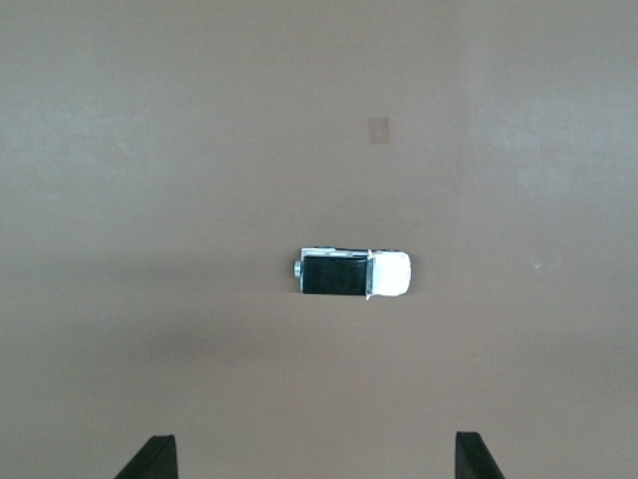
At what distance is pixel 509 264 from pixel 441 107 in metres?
0.201

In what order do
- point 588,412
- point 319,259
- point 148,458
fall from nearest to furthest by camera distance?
1. point 148,458
2. point 319,259
3. point 588,412

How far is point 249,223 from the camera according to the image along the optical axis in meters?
0.569

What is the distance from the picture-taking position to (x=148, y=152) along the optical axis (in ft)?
1.869

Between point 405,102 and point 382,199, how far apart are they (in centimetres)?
11.3

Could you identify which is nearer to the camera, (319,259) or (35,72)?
(319,259)

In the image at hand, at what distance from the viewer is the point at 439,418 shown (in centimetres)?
57.3

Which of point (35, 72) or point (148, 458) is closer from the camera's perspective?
point (148, 458)

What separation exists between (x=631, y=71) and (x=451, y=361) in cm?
39.4

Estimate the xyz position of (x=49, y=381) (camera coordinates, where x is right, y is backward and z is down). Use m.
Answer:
(-0.342, -0.608, 0.181)

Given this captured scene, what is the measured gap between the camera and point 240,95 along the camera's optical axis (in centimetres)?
55.5

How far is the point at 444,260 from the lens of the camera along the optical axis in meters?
0.555

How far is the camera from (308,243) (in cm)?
56.6

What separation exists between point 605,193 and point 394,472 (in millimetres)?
430

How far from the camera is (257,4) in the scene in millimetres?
544

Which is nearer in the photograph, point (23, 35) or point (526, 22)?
point (526, 22)

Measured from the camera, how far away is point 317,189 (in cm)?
55.8

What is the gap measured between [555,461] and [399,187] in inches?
15.83

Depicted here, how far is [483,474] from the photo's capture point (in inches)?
4.52

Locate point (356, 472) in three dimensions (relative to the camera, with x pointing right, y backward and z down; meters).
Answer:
(0.048, -0.589, 0.300)

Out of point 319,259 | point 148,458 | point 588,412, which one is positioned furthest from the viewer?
point 588,412

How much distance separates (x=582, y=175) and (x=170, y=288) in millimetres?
508

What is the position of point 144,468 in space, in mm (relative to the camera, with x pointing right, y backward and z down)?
(-48, -129, 63)
